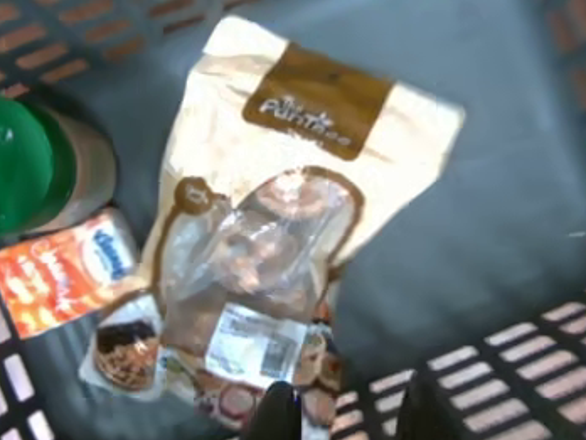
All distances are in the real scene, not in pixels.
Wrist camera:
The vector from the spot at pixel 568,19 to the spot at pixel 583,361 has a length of 19 cm.
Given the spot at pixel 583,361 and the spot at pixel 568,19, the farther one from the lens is the spot at pixel 568,19.
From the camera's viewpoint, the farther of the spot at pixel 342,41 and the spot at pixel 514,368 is the spot at pixel 342,41.
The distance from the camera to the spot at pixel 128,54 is 32 cm.
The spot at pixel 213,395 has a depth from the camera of 31 cm.
